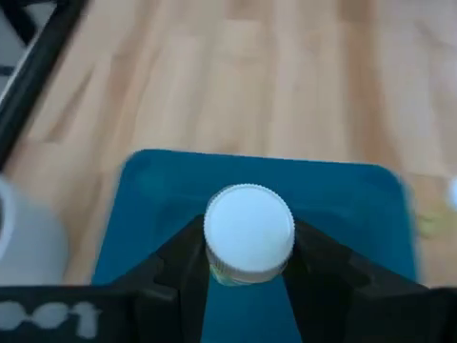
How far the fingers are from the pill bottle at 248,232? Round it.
About 1 inch straight-line.
